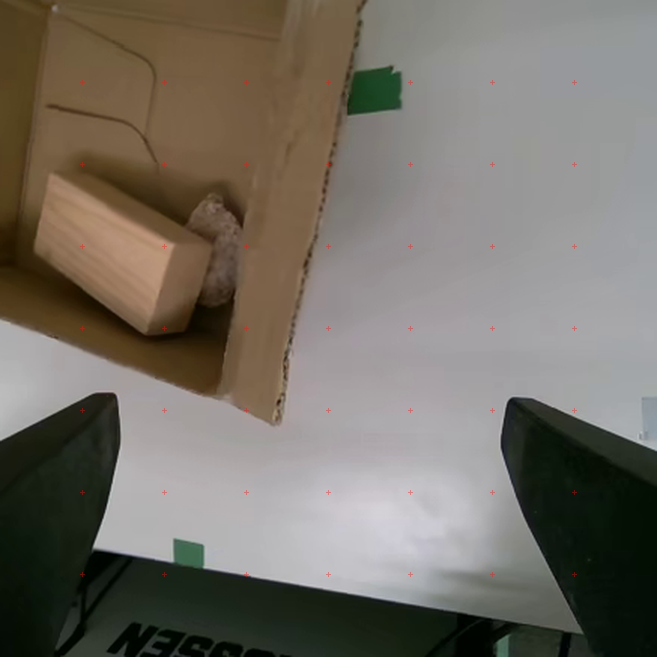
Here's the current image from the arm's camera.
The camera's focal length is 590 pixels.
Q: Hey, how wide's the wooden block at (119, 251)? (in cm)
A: 6.6 cm wide.
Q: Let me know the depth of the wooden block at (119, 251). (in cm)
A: Close to 35.3 cm.
